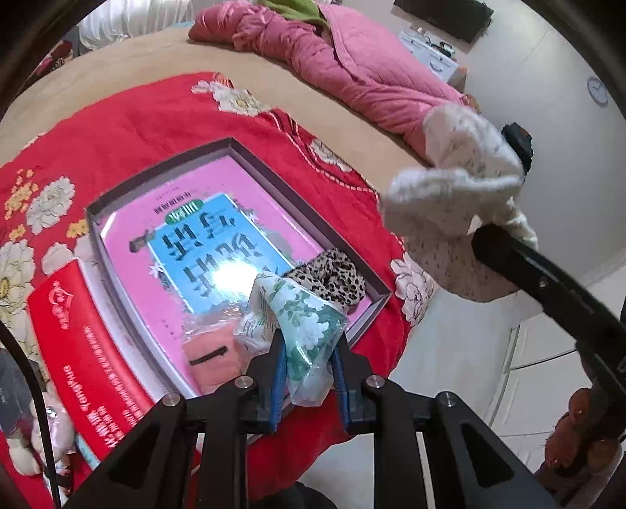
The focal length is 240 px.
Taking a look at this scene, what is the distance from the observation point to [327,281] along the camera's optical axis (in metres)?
0.244

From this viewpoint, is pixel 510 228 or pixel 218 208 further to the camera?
pixel 218 208

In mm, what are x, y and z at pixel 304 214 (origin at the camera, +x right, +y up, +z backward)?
(-7, 71, -285)

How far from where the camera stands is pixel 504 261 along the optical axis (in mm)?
78

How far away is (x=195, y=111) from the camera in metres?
0.315

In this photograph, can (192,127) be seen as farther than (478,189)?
Yes

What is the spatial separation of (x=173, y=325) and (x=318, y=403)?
161mm

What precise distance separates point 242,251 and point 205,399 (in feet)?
0.650

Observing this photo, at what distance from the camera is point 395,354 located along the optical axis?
10.70 inches

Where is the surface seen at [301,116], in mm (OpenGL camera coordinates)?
(-20, 337, -435)

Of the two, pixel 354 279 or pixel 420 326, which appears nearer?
pixel 354 279

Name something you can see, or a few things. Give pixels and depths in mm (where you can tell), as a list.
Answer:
- white plush toy [55, 434]
- shallow grey box [171, 168]: 254 mm
- red carton [78, 352]
- green-and-white floral cloth [301, 316]: 112 mm
- red floral cloth [137, 114]: 284 mm
- leopard-print scrunchie [332, 275]: 248 mm

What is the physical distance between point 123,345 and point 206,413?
0.108 meters

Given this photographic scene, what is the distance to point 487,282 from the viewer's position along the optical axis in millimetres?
96

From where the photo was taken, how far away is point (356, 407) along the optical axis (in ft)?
0.231

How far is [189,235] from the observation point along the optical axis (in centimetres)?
24.2

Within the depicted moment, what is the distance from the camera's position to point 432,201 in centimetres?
6.4

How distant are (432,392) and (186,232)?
0.986 meters
